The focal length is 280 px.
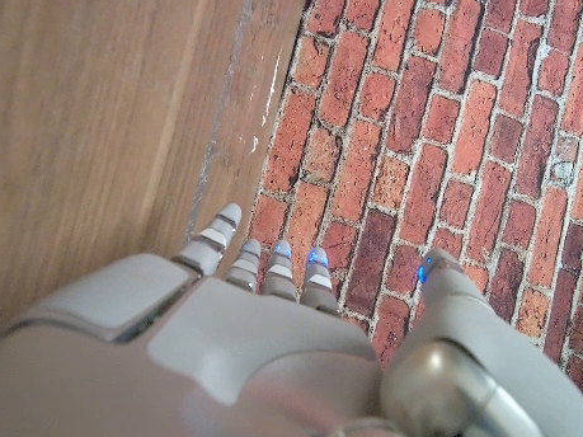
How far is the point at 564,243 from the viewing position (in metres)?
0.539

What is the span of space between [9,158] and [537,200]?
0.740 m

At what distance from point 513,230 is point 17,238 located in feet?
2.273

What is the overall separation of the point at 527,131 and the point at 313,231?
47.5 cm

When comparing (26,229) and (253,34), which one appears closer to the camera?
(26,229)

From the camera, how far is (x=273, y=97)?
1.593ft

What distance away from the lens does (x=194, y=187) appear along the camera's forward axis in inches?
10.53

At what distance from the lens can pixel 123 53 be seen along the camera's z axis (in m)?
0.149

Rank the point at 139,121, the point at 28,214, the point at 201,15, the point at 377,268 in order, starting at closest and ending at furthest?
the point at 28,214 → the point at 139,121 → the point at 201,15 → the point at 377,268

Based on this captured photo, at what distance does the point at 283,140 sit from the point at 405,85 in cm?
26.1

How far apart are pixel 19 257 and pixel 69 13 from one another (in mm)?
90

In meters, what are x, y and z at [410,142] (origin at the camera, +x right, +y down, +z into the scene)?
(0.236, -0.136, 0.546)

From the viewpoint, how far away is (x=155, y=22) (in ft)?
0.543

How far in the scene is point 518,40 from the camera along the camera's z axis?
0.561m

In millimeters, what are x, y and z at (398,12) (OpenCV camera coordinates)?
(215, -379, 565)

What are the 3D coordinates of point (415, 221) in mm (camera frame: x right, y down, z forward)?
(245, 6, 537)

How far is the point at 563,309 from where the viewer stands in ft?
1.784

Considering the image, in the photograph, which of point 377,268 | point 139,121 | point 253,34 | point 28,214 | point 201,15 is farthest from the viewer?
point 377,268

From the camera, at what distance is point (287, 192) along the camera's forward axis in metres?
0.543

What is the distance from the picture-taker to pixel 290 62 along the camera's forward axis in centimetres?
56.0

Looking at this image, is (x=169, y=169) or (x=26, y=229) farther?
(x=169, y=169)

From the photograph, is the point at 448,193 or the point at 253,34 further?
the point at 448,193

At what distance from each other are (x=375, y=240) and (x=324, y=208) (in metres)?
0.113
